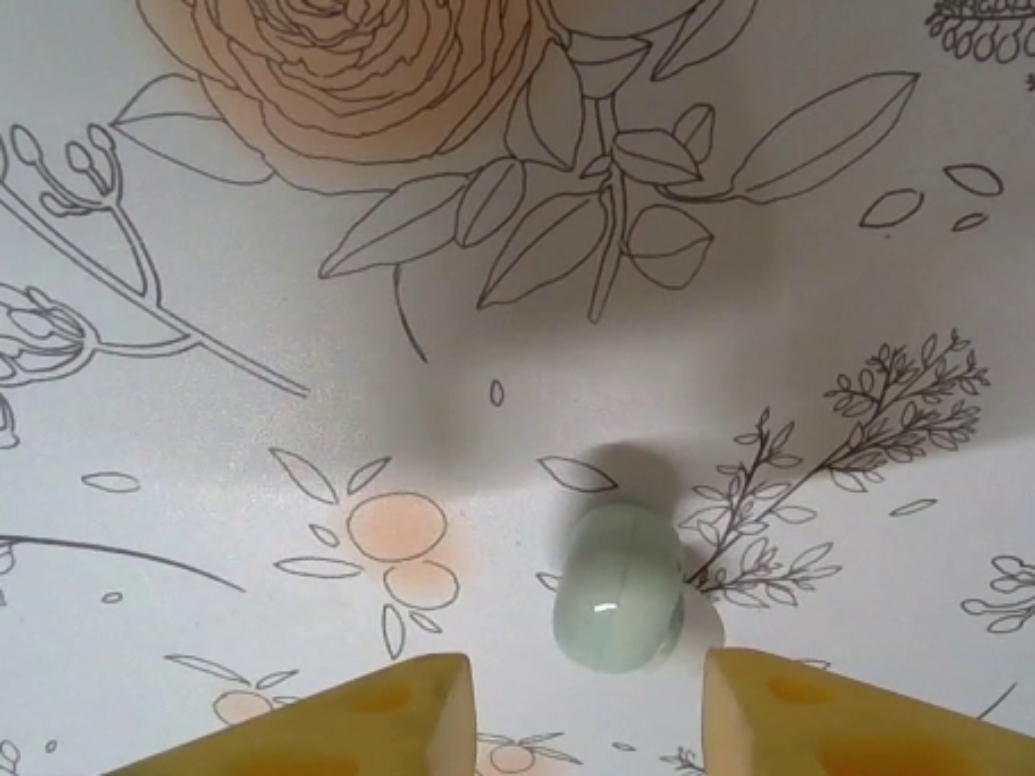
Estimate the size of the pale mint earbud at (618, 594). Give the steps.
Actual size ~ 2.0 cm
Opposite edges: (611, 670), (628, 505)
Size in pixels = sqrt((628 - 611)**2 + (670 - 505)**2) = 166 px
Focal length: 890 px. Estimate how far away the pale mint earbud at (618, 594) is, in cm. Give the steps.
Depth = focal length * actual size / size in pixels = 890 * 2.0 / 166 = 10.7 cm
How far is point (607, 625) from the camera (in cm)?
9.9
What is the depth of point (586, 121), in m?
0.089
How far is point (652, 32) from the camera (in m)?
0.085
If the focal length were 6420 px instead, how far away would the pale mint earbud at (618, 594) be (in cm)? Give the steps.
Depth = focal length * actual size / size in pixels = 6420 * 2.0 / 166 = 77.3 cm
